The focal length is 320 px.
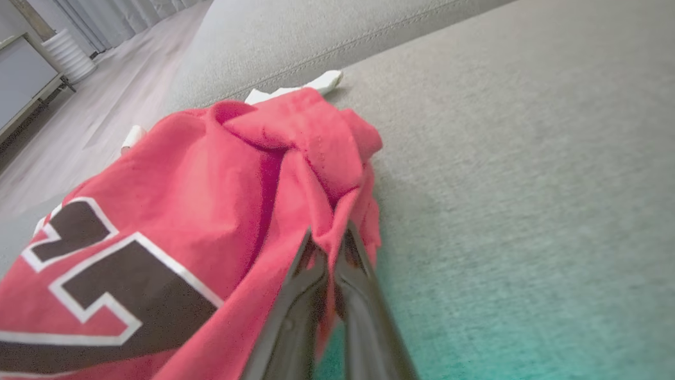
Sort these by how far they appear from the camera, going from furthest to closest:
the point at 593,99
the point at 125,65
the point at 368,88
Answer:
the point at 125,65, the point at 368,88, the point at 593,99

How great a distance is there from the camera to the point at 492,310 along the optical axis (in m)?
0.10

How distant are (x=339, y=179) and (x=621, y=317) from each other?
0.09 m

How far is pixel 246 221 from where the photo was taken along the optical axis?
0.11 m

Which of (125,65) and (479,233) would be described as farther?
(125,65)

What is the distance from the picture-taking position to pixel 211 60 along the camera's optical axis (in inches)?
17.85

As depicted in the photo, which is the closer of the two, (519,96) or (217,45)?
(519,96)

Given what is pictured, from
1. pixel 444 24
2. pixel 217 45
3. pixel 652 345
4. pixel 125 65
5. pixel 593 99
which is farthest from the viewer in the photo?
pixel 125 65

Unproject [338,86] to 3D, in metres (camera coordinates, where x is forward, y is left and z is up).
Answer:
(0.236, 0.000, 0.076)

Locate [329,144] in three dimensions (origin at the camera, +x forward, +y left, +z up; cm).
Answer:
(11.1, 0.3, 1.6)

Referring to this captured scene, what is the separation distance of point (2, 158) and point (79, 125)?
2.430 feet

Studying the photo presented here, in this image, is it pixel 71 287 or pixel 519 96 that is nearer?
pixel 71 287

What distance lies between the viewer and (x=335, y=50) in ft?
1.29

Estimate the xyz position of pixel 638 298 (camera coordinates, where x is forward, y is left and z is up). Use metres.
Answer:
(0.088, -0.085, -0.031)

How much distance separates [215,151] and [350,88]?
13.1 cm

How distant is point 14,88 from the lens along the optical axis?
188.8cm

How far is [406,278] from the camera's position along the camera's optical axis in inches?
4.39

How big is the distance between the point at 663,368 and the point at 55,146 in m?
2.29

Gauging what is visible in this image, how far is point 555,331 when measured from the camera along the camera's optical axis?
3.48 inches

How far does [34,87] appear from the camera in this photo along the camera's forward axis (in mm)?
2038

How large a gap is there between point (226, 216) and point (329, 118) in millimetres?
51

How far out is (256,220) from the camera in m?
0.11

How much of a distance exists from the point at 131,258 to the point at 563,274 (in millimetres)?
136
